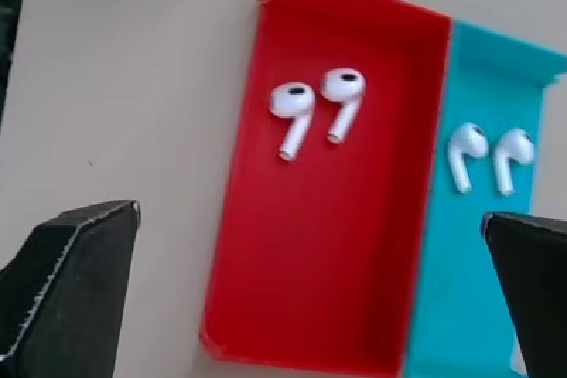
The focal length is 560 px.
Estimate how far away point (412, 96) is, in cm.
24.5
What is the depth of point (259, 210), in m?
0.231
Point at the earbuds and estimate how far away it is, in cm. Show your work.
Location: (293, 102)
Endpoints: (291, 82), (291, 159)
Size in pixels = 159 − 82 = 77 px
Actual size ≈ 3.1 cm
Depth = focal length × actual size ÷ size in pixels = 560 × 3.1 ÷ 77 = 22.5 cm
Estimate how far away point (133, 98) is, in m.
0.223
